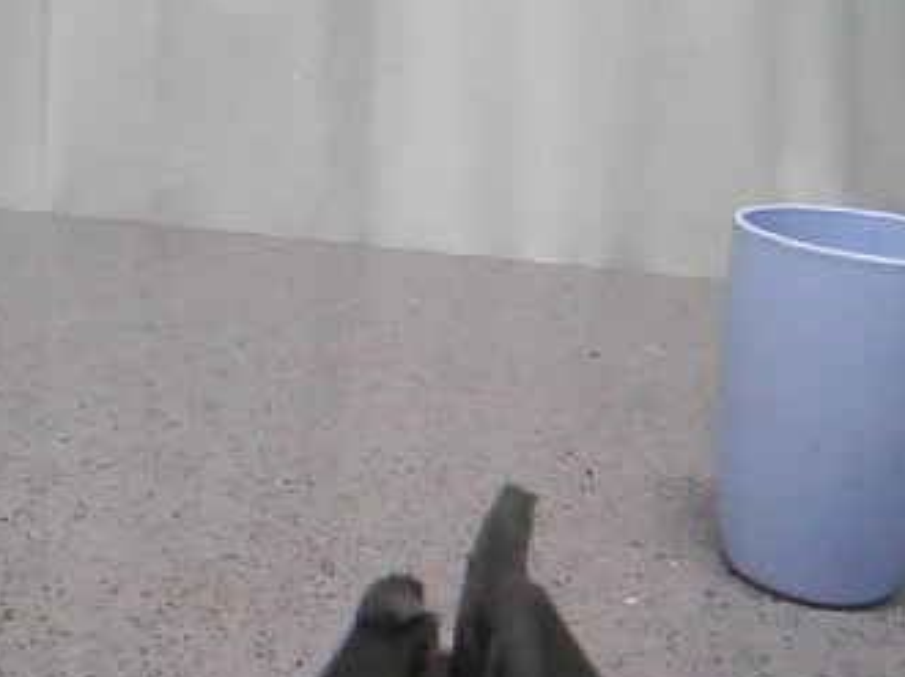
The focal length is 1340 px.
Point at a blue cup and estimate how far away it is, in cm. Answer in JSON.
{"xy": [862, 313], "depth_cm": 35.5}
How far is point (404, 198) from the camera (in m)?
0.787
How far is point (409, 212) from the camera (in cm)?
79.0
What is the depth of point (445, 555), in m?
0.401
